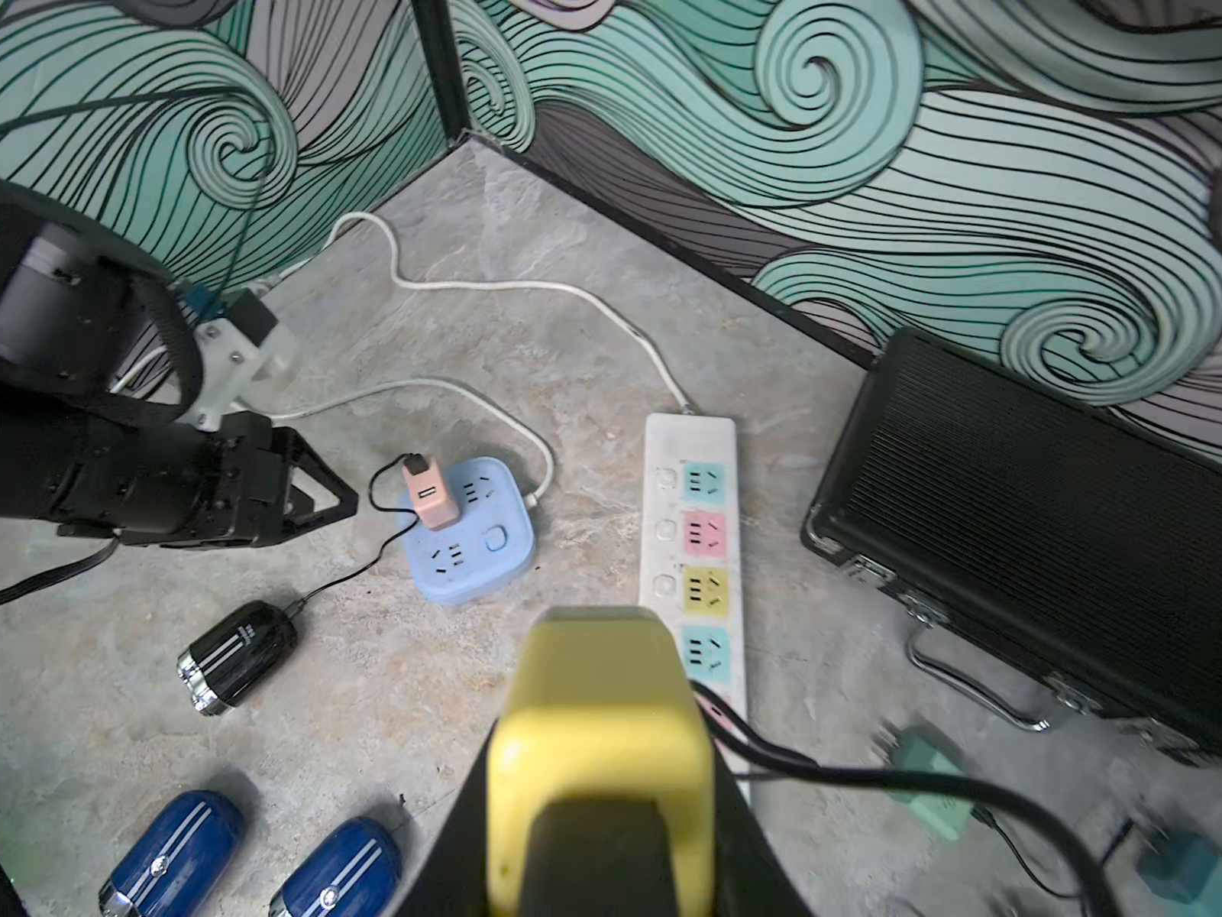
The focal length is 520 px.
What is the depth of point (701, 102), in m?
0.485
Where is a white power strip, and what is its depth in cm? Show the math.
Pixel: (670, 460)
Endpoints: (682, 414), (695, 679)
Size in pixels = sqrt((695 - 682)^2 + (679 - 414)^2) = 265 px
Actual size: about 20.2 cm
Distance = focal length * actual size / size in pixels = 520 * 20.2 / 265 = 39.6 cm
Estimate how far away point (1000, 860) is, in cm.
35.1
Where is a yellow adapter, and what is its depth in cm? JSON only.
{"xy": [598, 692], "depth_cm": 6.8}
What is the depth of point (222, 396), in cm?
28.8
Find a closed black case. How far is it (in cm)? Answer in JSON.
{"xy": [1033, 555], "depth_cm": 37.7}
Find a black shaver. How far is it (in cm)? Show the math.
Pixel: (238, 656)
Endpoints: (214, 625), (256, 682)
Size in pixels = sqrt((256 - 214)^2 + (682 - 625)^2) = 71 px
Actual size: about 4.9 cm
Distance = focal length * actual size / size in pixels = 520 * 4.9 / 71 = 35.9 cm
